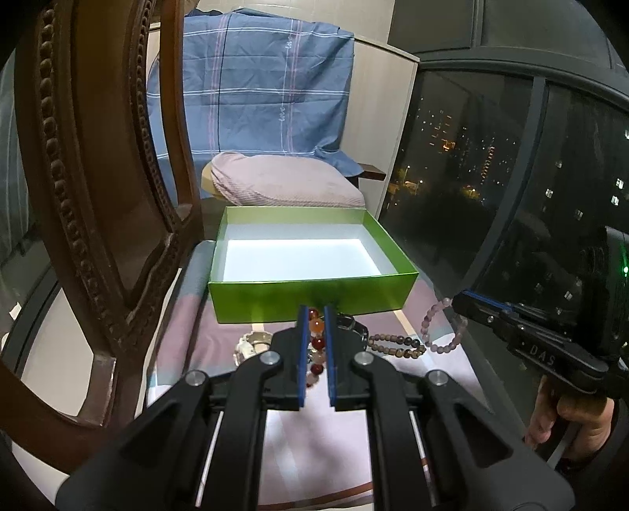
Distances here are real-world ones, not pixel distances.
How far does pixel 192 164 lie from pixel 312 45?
913mm

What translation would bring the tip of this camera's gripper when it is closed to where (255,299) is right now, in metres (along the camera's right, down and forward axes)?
(-0.069, 0.024, 0.143)

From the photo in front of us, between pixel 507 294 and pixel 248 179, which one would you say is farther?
pixel 507 294

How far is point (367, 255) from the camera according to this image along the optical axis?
46.2 centimetres

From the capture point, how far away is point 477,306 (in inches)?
6.07

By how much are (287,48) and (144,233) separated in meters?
1.044

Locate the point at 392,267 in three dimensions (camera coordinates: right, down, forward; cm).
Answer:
(12.7, 3.0, 37.9)

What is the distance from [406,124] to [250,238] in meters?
1.132

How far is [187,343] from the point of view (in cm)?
22.4

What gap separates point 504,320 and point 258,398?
16.6cm

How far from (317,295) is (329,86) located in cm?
101.7

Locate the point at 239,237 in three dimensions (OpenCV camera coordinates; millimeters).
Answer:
(-143, -24, 444)

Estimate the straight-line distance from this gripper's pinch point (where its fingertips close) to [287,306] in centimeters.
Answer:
16.8

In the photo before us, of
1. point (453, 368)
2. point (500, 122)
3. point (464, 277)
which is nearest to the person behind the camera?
point (453, 368)

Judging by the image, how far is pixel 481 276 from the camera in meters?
0.725

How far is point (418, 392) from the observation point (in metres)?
0.066

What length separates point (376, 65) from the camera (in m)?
0.914

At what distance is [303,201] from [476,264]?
2.230 feet

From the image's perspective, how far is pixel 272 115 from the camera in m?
0.943

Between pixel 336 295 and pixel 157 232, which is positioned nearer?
pixel 157 232

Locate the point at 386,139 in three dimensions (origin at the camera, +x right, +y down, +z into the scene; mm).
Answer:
(383, -588, 1158)

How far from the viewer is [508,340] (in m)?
0.112

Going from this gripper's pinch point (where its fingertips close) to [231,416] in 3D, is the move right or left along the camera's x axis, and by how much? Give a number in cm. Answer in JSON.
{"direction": "left", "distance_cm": 2.2}

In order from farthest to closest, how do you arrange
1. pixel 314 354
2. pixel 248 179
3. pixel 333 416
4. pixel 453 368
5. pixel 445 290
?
pixel 445 290 → pixel 248 179 → pixel 453 368 → pixel 333 416 → pixel 314 354

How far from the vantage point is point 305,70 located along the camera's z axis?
85.6 centimetres

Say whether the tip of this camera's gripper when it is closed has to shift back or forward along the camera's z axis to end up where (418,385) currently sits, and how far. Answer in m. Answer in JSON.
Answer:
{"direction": "back", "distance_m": 0.062}

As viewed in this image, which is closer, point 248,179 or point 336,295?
point 336,295
